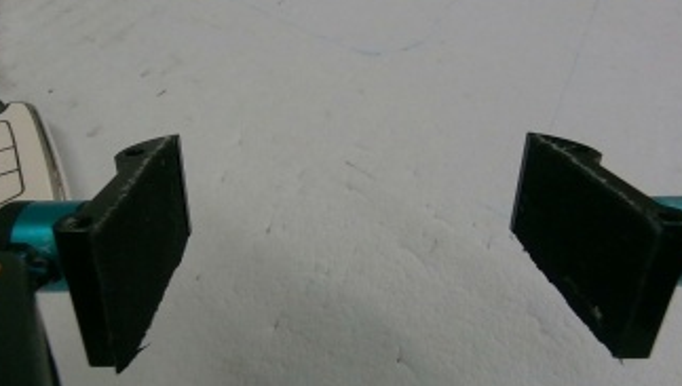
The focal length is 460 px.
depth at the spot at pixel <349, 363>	133 millimeters
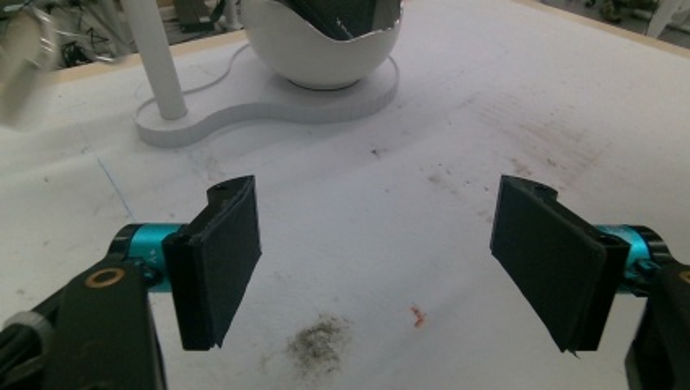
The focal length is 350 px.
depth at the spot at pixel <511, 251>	98 millimeters
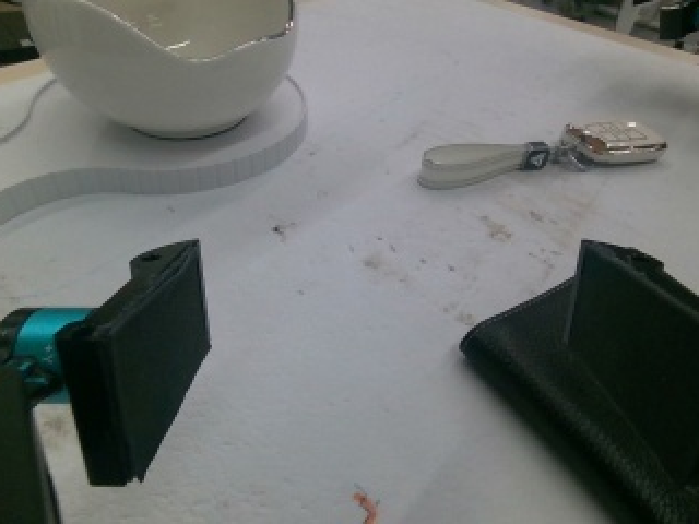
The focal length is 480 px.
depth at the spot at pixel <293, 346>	190 millimeters
